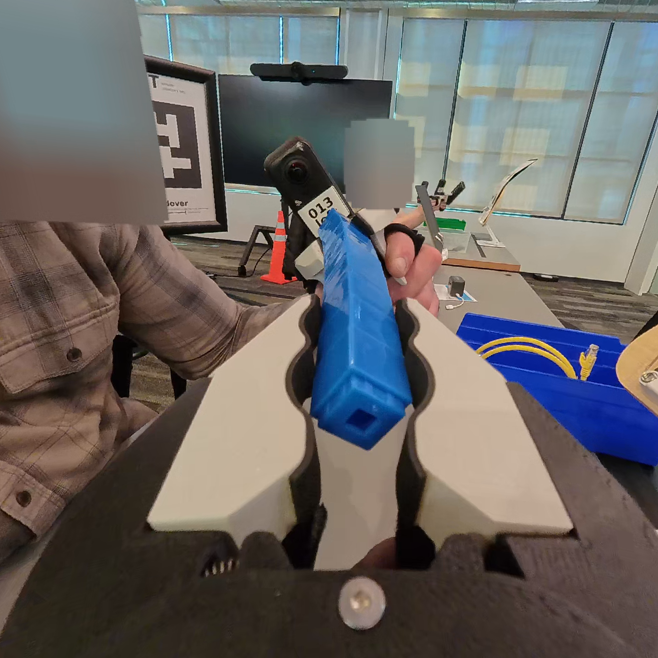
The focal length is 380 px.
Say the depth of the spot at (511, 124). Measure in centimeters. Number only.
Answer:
446.1
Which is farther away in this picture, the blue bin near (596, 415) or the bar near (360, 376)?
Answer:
blue bin
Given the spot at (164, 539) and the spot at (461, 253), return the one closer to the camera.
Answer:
spot at (164, 539)
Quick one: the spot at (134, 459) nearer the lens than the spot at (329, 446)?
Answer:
Yep
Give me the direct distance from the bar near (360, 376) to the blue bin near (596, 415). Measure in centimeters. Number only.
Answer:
49.2
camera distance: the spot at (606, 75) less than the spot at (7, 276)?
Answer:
Nope
